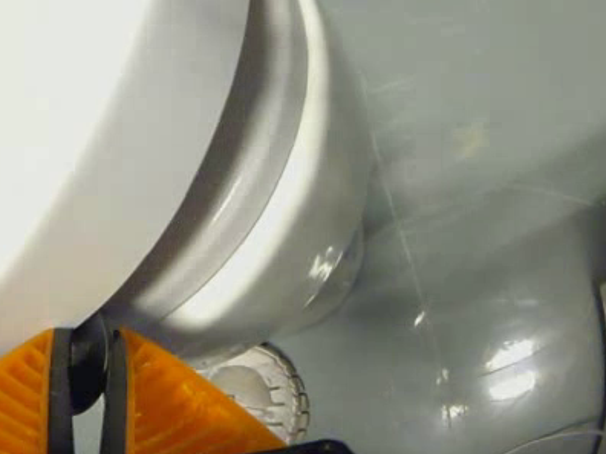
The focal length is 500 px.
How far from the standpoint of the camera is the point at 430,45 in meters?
0.577

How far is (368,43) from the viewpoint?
1.996 ft

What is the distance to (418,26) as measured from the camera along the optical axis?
0.585 m

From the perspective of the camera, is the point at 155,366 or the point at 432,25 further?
the point at 432,25

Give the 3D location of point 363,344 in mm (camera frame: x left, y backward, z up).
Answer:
(-78, -559, -151)

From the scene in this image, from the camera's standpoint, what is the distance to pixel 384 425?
0.529 meters

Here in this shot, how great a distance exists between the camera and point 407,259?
0.561 m

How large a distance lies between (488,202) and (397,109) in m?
0.169

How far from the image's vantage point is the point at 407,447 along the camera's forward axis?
51.2 cm

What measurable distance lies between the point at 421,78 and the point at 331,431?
0.472m

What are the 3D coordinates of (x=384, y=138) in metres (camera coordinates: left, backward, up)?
(-0.101, -0.590, 0.113)

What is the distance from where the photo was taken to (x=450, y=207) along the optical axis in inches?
21.75

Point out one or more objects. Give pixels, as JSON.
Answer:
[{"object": "round white fitting", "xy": [265, 385]}, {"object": "bowl", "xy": [303, 202]}]

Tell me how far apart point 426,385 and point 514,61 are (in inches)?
16.21

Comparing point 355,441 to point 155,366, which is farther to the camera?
point 355,441

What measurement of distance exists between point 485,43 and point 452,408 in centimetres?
46.1

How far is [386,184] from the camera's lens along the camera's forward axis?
58.2 cm
